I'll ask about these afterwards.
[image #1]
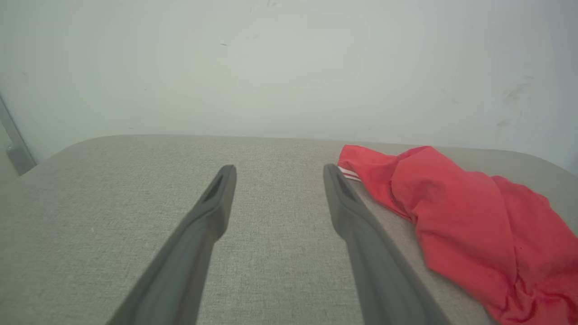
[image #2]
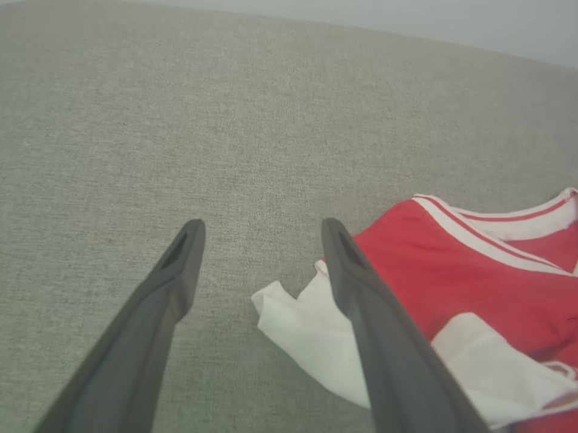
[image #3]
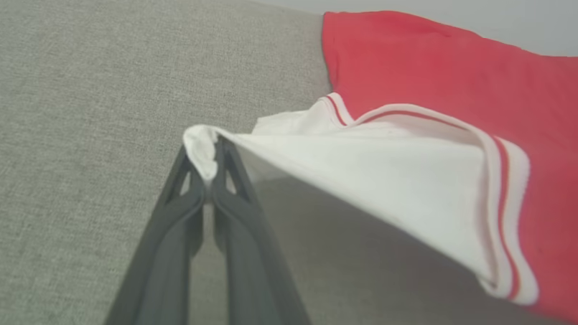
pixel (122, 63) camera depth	21.1 cm.
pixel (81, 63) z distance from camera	20.0 cm.
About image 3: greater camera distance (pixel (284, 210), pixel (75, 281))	Pixel (284, 210).
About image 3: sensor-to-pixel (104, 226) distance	14.4 cm.
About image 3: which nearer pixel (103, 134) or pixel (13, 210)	Pixel (13, 210).
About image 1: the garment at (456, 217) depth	20.7 cm.
